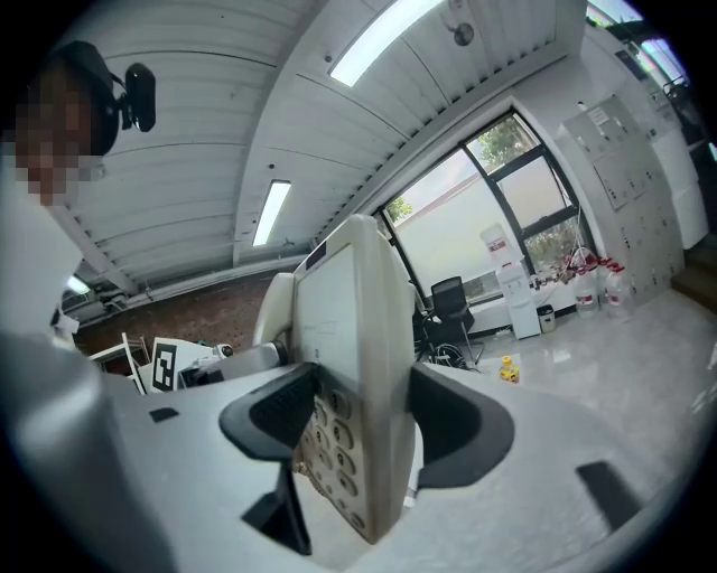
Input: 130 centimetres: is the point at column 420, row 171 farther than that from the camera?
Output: Yes.
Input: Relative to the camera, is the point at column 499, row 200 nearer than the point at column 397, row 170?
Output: Yes.
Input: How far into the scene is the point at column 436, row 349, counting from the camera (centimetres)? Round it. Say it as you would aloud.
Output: One hundred sixty-one centimetres.
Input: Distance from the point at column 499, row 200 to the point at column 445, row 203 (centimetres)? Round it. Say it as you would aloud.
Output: Seventy-eight centimetres.
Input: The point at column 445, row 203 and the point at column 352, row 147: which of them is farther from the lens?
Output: The point at column 445, row 203.
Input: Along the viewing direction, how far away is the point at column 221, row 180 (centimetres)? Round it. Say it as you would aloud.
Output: One hundred thirty-one centimetres.
